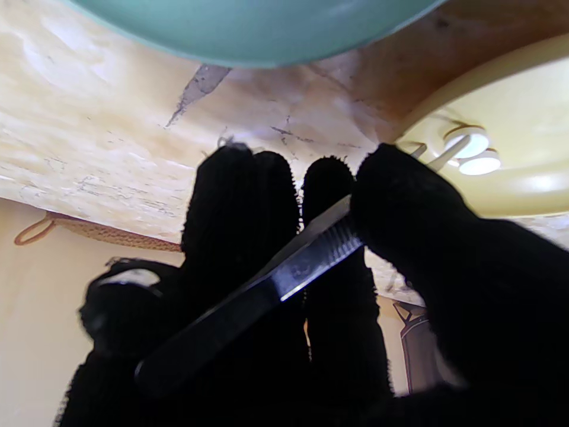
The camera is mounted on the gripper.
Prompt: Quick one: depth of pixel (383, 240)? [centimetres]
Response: ~7.4 cm.

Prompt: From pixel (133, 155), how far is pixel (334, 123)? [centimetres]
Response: ~12.0 cm.

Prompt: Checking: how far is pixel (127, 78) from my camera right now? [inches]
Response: ~4.9 in.

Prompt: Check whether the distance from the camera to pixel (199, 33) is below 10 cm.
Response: Yes.

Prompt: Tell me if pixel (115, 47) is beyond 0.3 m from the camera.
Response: No.

